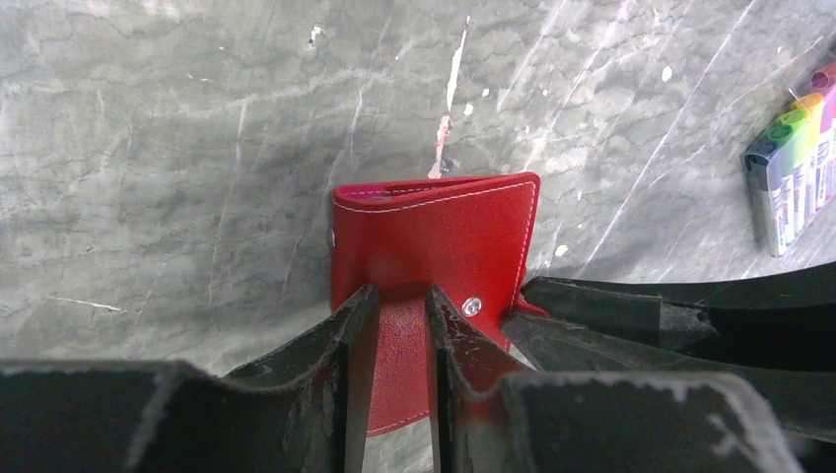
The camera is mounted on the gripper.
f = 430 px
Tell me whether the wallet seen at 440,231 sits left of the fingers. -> no
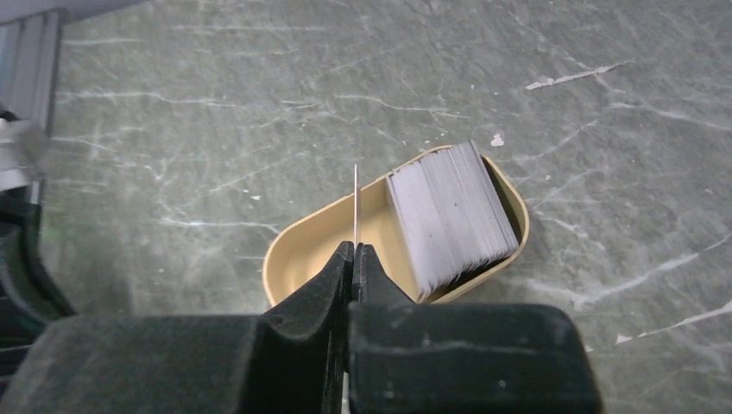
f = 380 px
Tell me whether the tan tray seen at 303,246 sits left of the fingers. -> yes
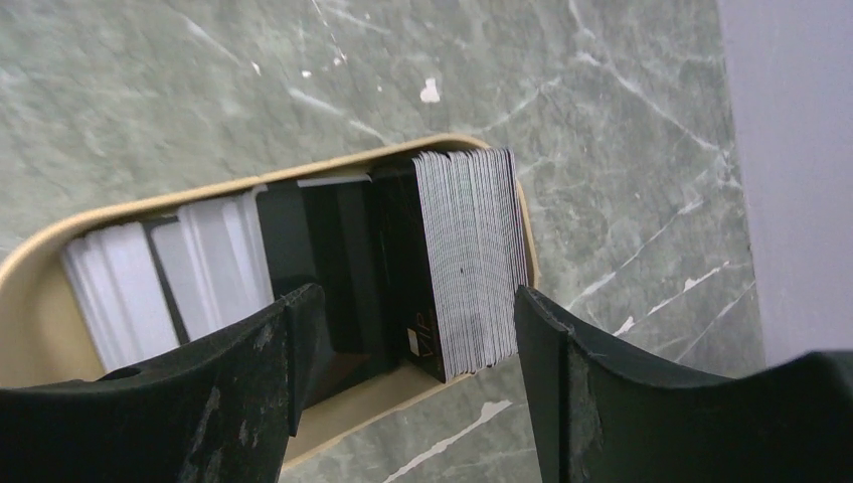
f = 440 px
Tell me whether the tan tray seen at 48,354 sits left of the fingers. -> yes
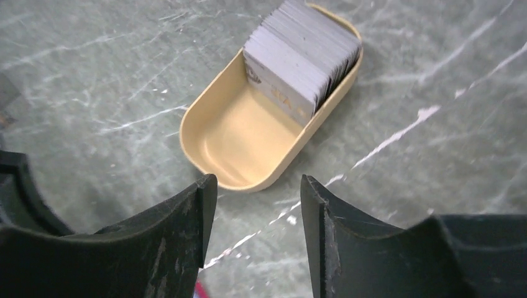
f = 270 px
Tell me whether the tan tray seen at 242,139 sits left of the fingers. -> yes
